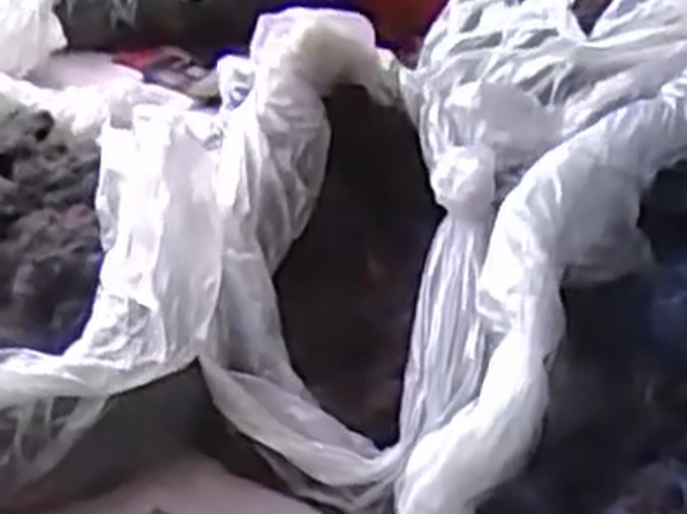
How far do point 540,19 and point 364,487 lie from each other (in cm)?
59.1

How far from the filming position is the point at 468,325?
72.8cm

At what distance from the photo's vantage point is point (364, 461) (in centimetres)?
68.8

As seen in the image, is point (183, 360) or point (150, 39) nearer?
point (183, 360)

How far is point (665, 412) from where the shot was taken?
677 mm

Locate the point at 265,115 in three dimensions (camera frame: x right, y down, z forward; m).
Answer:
(-0.058, -0.104, 0.894)

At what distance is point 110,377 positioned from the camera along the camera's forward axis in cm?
70.5

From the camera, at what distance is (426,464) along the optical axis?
2.114ft

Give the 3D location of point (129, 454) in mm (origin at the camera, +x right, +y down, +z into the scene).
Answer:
(-137, 126, 763)

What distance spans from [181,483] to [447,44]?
641mm

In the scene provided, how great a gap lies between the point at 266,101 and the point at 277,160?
0.185 ft

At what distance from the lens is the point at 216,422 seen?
2.477ft

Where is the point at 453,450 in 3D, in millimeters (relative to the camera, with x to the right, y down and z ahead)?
(59, 104, 645)

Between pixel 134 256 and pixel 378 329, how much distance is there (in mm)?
170

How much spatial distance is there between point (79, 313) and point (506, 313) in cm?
27.6

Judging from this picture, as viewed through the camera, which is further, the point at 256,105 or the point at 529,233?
the point at 256,105

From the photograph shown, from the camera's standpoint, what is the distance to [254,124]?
2.943 feet

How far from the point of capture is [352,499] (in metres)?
0.699

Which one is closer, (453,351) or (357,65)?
(453,351)

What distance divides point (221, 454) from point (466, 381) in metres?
0.174

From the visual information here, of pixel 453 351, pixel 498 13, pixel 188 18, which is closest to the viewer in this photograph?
pixel 453 351

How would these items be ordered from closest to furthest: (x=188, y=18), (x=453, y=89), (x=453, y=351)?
(x=453, y=351) < (x=453, y=89) < (x=188, y=18)

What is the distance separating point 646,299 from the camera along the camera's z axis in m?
0.716
